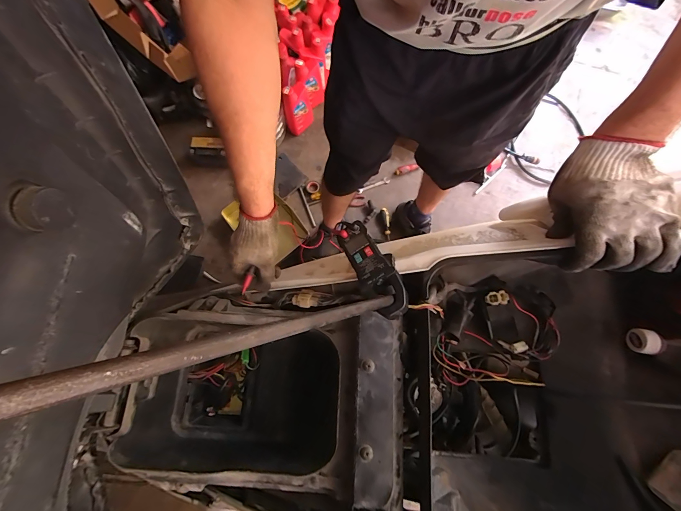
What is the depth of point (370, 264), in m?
0.418
